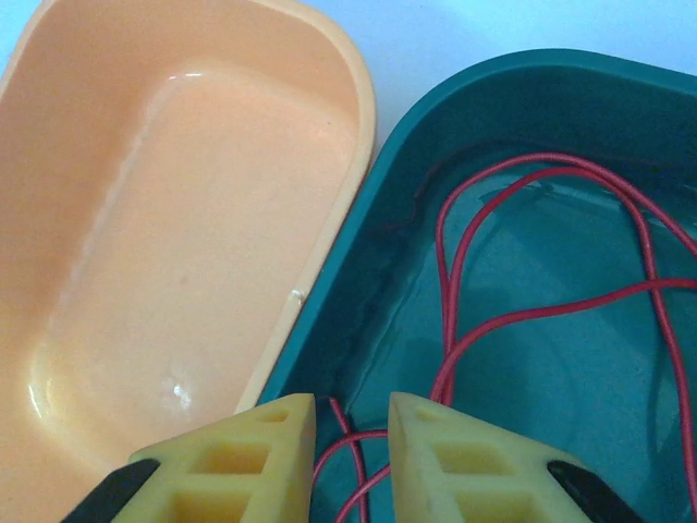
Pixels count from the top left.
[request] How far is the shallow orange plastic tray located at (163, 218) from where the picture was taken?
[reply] roughly 22.4 cm
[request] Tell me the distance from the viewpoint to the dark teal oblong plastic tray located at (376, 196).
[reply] roughly 13.5 cm
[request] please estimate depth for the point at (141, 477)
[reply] roughly 6.0 cm
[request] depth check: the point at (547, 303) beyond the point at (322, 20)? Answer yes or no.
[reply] yes
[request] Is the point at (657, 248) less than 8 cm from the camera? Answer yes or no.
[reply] no
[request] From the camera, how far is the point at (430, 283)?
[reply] roughly 18.8 cm
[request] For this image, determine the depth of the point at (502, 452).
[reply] roughly 6.8 cm
